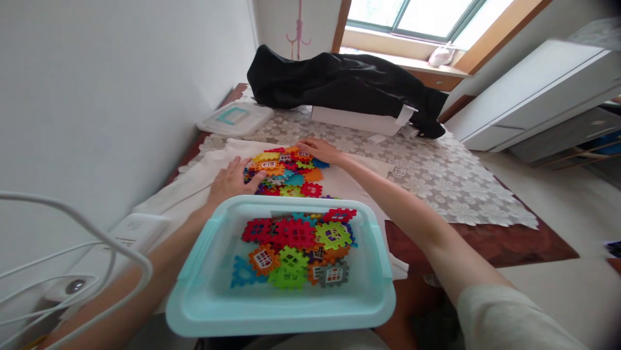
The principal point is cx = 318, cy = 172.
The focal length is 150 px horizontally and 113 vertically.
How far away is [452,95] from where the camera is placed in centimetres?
196.8

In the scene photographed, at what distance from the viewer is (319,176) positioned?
1.393 feet

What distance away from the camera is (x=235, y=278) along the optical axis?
25.1cm

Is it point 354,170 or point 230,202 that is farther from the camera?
point 354,170

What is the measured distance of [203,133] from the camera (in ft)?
1.564

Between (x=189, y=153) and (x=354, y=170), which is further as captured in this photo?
(x=189, y=153)

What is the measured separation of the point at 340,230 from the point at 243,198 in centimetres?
17.7

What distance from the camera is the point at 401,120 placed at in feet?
1.646

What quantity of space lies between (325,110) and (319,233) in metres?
0.561

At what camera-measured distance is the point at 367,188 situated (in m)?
0.338

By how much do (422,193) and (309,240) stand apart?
0.378 m

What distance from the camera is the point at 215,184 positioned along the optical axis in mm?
328

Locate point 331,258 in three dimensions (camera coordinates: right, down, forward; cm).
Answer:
(2.3, 20.1, 27.1)

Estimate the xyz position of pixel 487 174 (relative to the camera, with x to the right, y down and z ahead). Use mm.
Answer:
(619, 12, 562)

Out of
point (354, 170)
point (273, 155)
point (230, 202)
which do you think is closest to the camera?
point (230, 202)

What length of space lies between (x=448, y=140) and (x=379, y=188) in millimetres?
634

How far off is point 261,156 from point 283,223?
0.235 metres

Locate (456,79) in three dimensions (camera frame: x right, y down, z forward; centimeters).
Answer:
(156.2, -139.0, 173.6)

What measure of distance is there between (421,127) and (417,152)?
0.400ft

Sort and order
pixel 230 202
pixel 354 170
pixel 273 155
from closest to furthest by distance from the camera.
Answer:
1. pixel 230 202
2. pixel 354 170
3. pixel 273 155

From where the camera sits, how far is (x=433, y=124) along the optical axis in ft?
1.869

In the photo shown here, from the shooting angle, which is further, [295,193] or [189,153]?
[189,153]

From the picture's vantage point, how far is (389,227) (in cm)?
36.0
